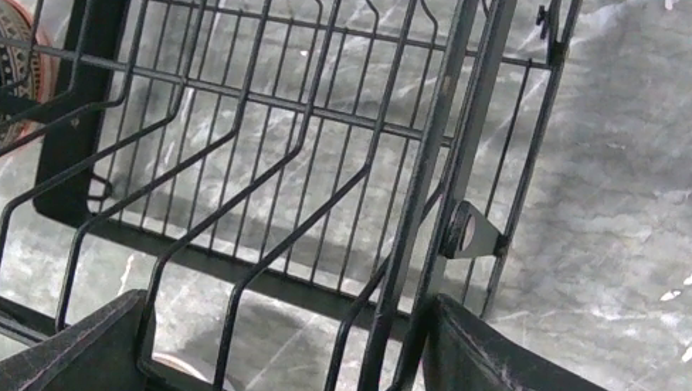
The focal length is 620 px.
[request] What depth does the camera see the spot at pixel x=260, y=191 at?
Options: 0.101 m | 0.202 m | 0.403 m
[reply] 0.403 m
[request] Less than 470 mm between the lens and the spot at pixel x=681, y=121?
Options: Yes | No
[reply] Yes
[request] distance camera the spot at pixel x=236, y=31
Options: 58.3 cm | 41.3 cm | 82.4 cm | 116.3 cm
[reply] 41.3 cm
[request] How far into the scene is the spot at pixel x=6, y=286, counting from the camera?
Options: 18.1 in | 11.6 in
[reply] 18.1 in
